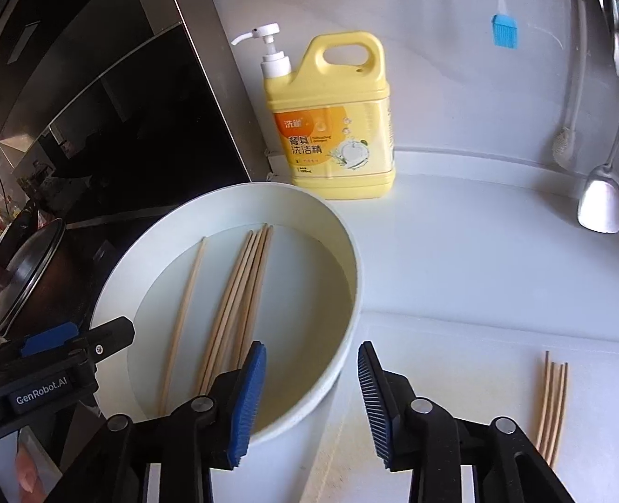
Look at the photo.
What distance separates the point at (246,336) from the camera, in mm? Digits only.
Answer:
249
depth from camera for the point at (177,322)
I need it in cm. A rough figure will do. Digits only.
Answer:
28
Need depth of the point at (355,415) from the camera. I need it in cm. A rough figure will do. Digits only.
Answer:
20
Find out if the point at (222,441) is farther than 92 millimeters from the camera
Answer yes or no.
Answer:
No
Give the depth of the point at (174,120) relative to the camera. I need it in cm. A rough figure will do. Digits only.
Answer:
34
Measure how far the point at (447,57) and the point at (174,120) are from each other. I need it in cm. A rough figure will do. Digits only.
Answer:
37
